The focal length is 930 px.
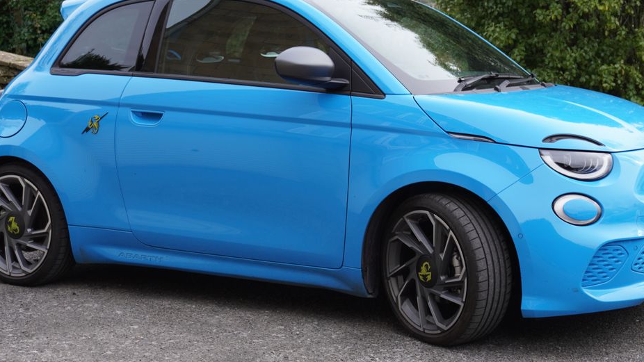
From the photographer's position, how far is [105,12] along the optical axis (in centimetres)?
530

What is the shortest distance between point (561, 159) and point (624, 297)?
67 centimetres

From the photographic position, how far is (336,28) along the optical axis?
453cm

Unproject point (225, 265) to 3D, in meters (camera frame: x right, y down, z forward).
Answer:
(-0.50, 0.44, 4.82)

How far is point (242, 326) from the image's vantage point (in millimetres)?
4661

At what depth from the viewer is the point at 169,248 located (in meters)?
4.96

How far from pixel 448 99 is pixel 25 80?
258cm

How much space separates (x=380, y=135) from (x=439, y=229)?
518 mm

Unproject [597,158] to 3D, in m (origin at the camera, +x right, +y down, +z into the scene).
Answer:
(1.20, -0.10, 4.01)

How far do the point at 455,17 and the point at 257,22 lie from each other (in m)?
10.7

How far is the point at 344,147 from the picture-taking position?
437 centimetres

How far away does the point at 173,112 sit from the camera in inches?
190

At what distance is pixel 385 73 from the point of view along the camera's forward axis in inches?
172

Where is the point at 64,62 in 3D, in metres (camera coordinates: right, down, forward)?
(-1.48, -0.68, 5.34)

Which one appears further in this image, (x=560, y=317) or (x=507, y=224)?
(x=560, y=317)

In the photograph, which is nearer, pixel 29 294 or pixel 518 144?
pixel 518 144

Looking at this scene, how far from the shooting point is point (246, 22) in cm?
480

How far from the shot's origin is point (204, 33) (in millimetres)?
4901

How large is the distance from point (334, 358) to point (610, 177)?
1.45 meters

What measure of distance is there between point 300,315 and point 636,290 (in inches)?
67.1
